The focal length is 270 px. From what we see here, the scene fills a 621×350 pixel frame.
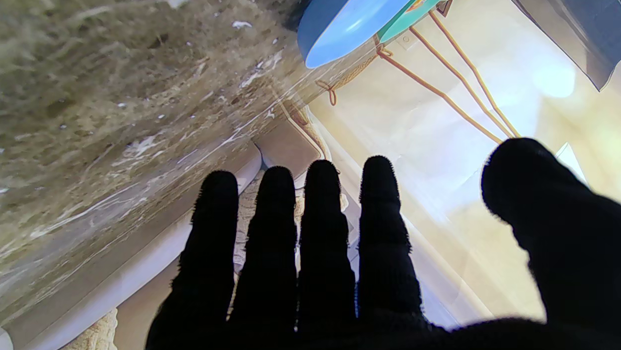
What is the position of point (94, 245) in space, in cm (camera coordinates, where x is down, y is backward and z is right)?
(9.5, -36.4, -29.0)

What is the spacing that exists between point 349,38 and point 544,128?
62.6 centimetres

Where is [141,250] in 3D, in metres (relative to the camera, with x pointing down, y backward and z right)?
(0.137, -0.491, -0.305)

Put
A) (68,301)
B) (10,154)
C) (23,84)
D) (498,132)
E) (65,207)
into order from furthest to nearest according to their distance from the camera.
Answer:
(498,132), (68,301), (65,207), (10,154), (23,84)

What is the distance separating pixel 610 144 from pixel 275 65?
2.912 feet

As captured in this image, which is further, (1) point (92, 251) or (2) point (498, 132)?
(2) point (498, 132)

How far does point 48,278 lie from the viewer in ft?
1.120

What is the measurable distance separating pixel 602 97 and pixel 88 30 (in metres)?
1.025

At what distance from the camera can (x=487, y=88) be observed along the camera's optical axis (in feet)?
1.982

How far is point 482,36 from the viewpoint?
0.639m

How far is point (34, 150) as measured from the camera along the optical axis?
0.119 metres

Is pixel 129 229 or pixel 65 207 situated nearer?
pixel 65 207

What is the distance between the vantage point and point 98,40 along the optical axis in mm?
94

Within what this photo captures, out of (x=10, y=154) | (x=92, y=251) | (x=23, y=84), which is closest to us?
(x=23, y=84)

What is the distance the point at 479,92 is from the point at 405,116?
0.189 meters

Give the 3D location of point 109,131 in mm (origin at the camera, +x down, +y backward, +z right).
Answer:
(-23, -146, -109)

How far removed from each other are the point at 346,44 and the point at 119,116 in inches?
7.69

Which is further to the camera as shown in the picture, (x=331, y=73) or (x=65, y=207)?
(x=331, y=73)

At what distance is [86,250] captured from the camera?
351mm

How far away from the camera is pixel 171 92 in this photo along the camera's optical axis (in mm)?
154

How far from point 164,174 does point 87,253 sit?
199 millimetres

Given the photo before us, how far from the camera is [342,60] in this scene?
1.276ft

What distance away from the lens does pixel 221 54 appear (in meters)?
0.154
